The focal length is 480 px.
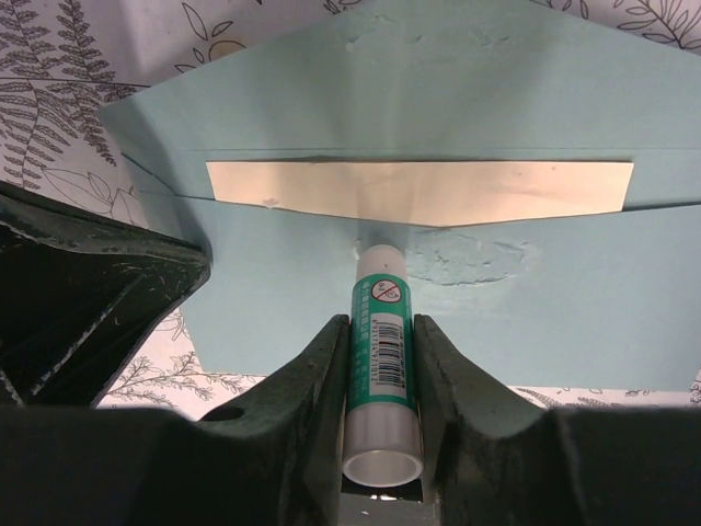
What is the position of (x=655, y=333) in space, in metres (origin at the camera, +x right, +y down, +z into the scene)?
(0.123, 0.028, 0.181)

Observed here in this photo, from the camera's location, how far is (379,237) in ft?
0.568

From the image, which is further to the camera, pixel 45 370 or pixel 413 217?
pixel 413 217

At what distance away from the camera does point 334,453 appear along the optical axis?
10.4 cm

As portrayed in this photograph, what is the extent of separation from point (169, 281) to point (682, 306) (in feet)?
0.623

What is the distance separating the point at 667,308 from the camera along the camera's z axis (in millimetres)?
173

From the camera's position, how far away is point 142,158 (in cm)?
16.9

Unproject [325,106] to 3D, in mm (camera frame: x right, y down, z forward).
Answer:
(-7, -48, 148)

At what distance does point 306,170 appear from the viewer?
6.38 inches

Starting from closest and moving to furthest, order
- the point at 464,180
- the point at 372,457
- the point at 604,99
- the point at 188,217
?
the point at 372,457
the point at 604,99
the point at 464,180
the point at 188,217

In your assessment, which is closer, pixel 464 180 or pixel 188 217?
pixel 464 180

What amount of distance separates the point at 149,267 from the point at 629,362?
190 mm

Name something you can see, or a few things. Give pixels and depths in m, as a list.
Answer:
- envelope (595, 285): 0.172 m
- letter (420, 189): 0.160 m
- green glue stick (380, 312): 0.138 m

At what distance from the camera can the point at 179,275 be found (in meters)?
0.171

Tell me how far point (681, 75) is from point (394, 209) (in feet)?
0.308

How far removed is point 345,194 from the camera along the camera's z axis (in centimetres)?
16.5

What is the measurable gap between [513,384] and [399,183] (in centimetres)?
11.1

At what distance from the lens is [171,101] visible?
0.507ft
